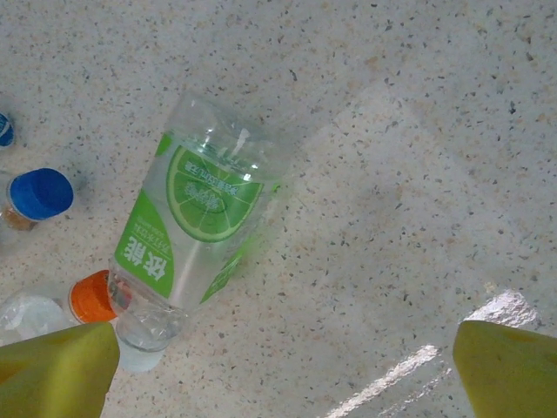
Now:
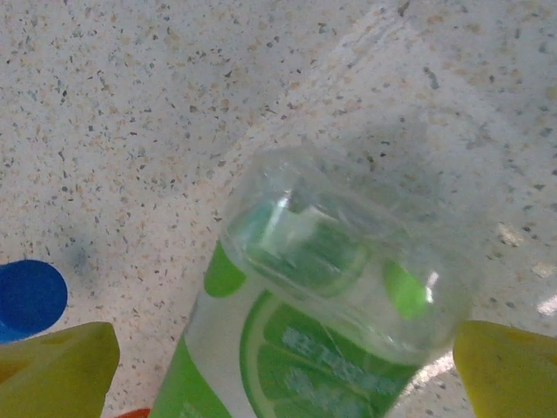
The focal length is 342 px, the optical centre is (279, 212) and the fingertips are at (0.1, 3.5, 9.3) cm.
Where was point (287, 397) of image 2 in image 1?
[186, 199]
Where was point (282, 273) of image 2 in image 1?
[187, 135]
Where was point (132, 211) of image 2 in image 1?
[121, 151]
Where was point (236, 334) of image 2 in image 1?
[165, 170]
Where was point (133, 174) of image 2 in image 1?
[125, 128]
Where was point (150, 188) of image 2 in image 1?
[134, 136]
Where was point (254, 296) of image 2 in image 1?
[174, 149]
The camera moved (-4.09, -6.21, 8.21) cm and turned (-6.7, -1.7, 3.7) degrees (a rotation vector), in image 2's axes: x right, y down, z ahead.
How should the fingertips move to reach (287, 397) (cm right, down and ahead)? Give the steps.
Match in image 1: (186, 199)
Lens distortion: small
Without the rotation = (186, 199) rotated by (6.7, 1.7, -3.7) degrees = (194, 165)
Parallax in y = 165 − 397 = -232 px
Pixels from centre = 165 − 212 = -47 px
Depth = (focal length × move down − pixels from centre × move ahead) ÷ parallax = (342 × (-6.21) − (-47) × 8.21) ÷ (-232) = (-2123.82 − (-385.87)) ÷ (-232) = -1737.95 ÷ (-232) = 7.5 cm
Right of the camera = (x − centre x) × depth ÷ focal length = (287 − 279) × 7.5 ÷ 342 = 0.2 cm
Down from the camera = (y − centre y) × depth ÷ focal length = (397 − 212) × 7.5 ÷ 342 = 4.1 cm
Offset = (right, down, depth) − fingertips = (0.2, 4.1, 7.5) − (0.1, 3.5, 9.3) = (0.1, 0.6, -1.8) cm
Between the fingers? yes
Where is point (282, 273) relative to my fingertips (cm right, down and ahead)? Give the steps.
Match in image 1: (187, 135)
Lens distortion: small
Without the rotation = (187, 135) rotated by (6.7, 1.7, -3.7) degrees = (189, 98)
Parallax in y = 98 − 273 = -175 px
Pixels from centre = 98 − 212 = -114 px
Depth = (focal length × move down − pixels from centre × move ahead) ÷ parallax = (342 × (-6.21) − (-114) × 8.21) ÷ (-175) = (-2123.82 − (-935.94)) ÷ (-175) = -1187.88 ÷ (-175) = 6.8 cm
Right of the camera = (x − centre x) × depth ÷ focal length = (282 − 279) × 6.8 ÷ 342 = 0.1 cm
Down from the camera = (y − centre y) × depth ÷ focal length = (273 − 212) × 6.8 ÷ 342 = 1.2 cm
Offset = (right, down, depth) − fingertips = (0.1, 1.2, 6.8) − (0.1, 3.5, 9.3) = (0.0, -2.3, -2.5) cm
Between the fingers? no
